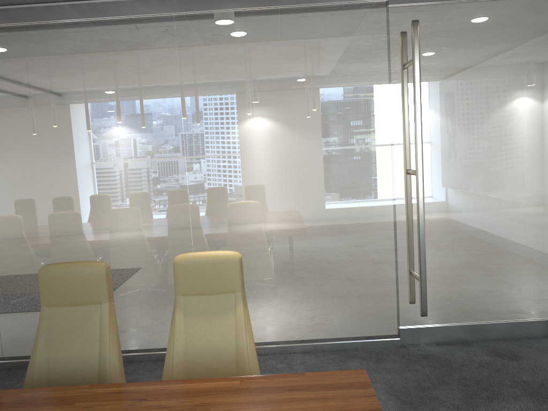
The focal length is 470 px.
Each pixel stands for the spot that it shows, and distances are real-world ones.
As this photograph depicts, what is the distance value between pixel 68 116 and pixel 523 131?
436 cm

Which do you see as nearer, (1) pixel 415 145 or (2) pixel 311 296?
(1) pixel 415 145

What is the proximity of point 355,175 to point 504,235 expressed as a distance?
1591mm

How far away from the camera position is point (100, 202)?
4.61m

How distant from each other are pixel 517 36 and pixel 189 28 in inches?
122

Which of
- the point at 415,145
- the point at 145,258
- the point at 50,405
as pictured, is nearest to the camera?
the point at 50,405

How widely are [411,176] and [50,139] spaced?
3.50 meters

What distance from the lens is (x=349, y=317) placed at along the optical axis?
4724 mm

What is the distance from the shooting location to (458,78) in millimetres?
4507

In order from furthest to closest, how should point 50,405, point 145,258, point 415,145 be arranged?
1. point 145,258
2. point 415,145
3. point 50,405

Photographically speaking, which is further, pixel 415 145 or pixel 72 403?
pixel 415 145

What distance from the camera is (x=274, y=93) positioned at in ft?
14.7

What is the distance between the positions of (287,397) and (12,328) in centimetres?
376

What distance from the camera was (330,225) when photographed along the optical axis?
15.2 feet

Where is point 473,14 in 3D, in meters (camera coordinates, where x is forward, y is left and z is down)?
(4.45, -1.87, -1.79)

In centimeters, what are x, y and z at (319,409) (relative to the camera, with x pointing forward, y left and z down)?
(201, -19, 87)

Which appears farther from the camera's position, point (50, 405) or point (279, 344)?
point (279, 344)

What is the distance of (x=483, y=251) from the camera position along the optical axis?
15.4ft

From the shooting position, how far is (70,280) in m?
2.87

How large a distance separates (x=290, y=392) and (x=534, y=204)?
3.58 metres

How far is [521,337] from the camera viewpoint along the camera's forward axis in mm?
4748

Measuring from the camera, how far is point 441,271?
4704 millimetres

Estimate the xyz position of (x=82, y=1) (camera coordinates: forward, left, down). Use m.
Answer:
(4.36, 1.76, -1.88)
